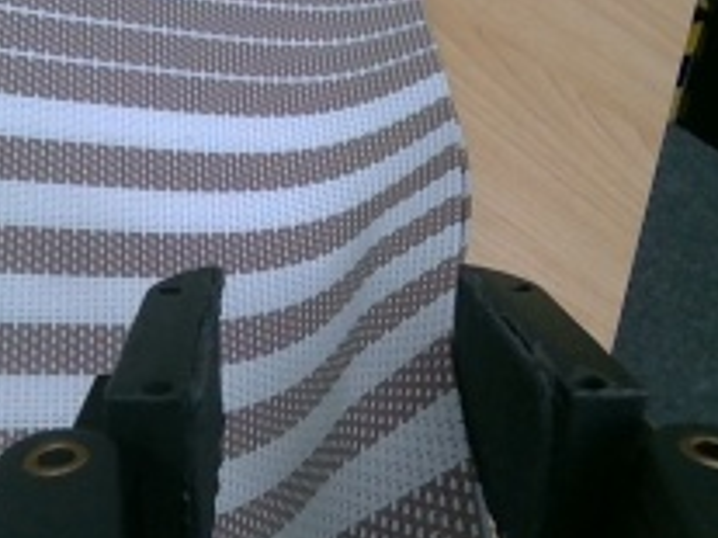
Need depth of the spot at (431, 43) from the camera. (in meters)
~0.24 m
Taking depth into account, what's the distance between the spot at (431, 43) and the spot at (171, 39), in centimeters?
~8 cm
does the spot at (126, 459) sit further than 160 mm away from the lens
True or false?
False
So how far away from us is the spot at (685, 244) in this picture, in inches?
~48 in
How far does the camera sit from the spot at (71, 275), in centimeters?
~17 cm
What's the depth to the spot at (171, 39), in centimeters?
~20 cm
